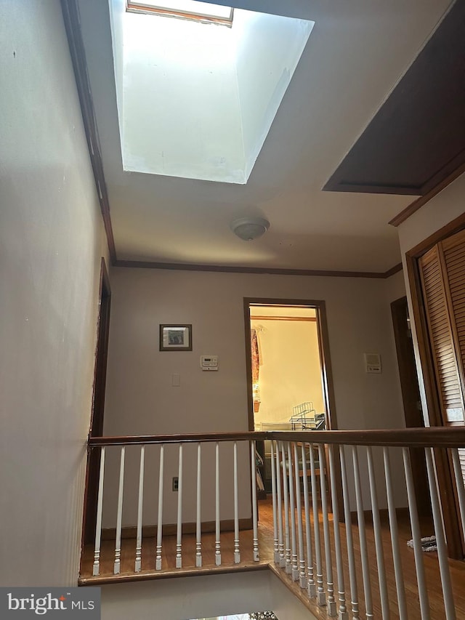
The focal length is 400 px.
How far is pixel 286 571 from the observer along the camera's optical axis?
2295mm

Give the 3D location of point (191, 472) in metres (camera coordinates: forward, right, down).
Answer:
(3.41, -0.35, 1.37)

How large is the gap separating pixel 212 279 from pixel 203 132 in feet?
5.44

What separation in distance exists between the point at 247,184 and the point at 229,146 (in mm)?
255

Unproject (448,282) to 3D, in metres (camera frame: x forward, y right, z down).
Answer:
(2.59, 1.39, -0.18)

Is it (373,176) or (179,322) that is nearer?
(373,176)

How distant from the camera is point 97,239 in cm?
259

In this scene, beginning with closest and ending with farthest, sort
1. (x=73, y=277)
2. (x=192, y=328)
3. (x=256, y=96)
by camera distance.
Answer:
1. (x=73, y=277)
2. (x=256, y=96)
3. (x=192, y=328)

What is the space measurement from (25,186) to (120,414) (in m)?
2.67

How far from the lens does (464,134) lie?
2186 millimetres

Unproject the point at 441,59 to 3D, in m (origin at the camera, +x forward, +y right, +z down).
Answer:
(1.70, 0.88, -1.05)

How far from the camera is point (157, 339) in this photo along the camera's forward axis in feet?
12.0

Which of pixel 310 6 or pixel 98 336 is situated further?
pixel 98 336

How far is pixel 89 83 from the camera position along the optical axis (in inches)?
69.8

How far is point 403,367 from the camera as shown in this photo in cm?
400

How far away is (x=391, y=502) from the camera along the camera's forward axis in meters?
1.34

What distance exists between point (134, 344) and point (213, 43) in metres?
2.37

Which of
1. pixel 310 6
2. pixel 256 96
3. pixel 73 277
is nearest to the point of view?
pixel 310 6

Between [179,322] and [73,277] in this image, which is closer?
[73,277]

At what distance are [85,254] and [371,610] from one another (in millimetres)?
2006

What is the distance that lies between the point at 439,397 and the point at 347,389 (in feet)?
4.31

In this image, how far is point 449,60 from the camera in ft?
5.59

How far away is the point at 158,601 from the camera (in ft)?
7.79
